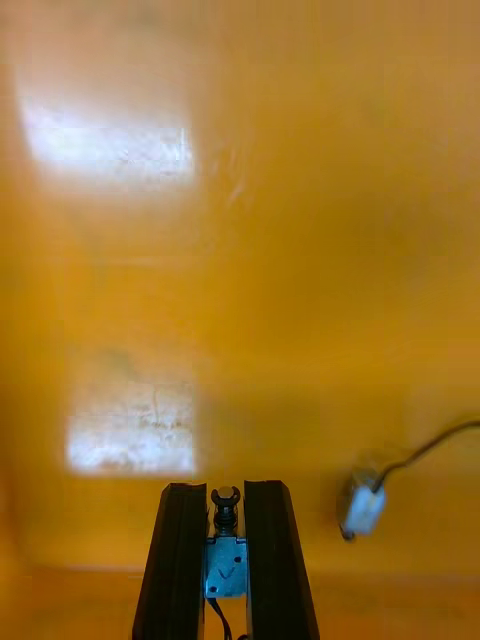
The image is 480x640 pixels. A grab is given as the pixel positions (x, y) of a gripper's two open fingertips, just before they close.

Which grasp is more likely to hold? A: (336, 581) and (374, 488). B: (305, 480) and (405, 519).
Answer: B

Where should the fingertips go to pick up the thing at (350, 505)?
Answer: [[313, 493], [396, 513]]

